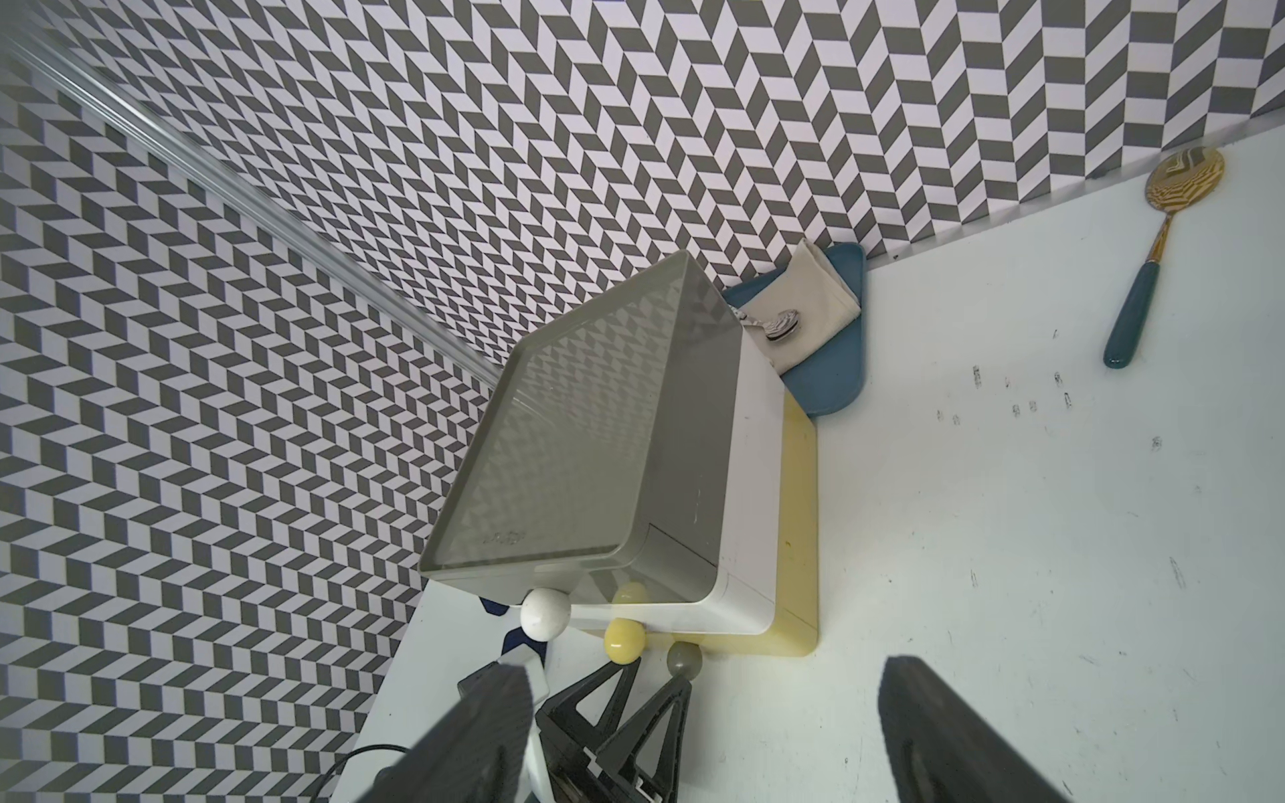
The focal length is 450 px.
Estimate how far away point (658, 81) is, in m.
0.422
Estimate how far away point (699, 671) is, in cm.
35.0
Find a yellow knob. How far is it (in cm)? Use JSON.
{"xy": [626, 637], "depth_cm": 30.1}
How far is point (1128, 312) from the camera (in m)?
0.311
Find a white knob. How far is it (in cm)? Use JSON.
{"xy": [546, 606], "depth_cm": 25.4}
